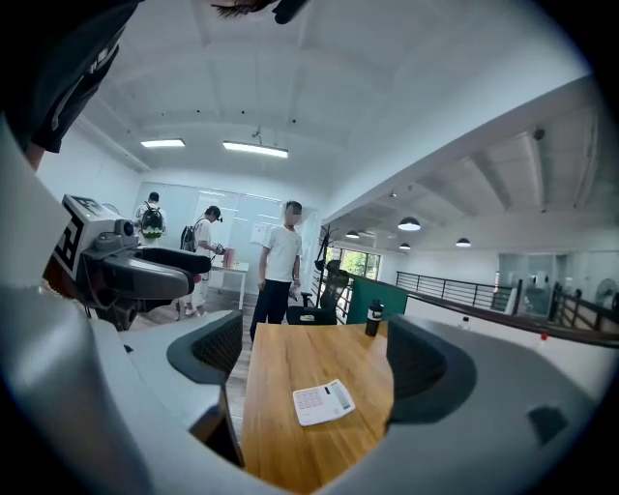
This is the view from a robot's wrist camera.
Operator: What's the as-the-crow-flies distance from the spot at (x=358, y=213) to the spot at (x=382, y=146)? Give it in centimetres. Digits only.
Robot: 409.5
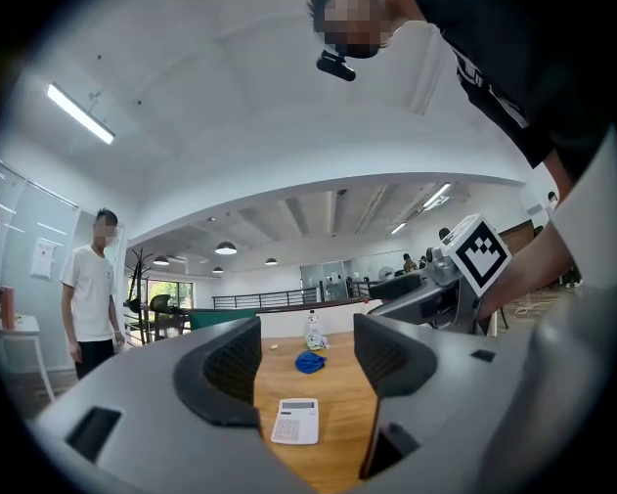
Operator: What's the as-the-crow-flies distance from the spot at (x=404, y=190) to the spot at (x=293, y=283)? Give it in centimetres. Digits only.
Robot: 520.7
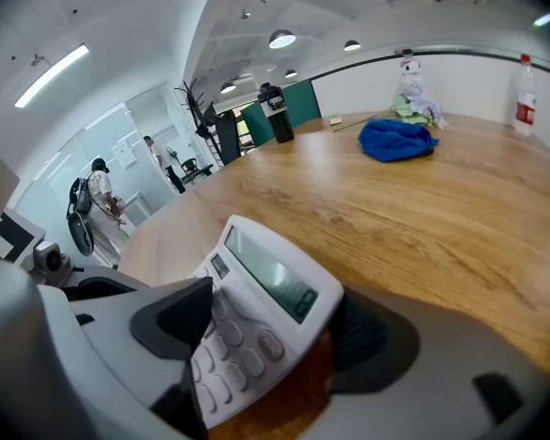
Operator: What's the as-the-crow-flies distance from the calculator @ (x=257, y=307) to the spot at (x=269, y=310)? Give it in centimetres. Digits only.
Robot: 0.9
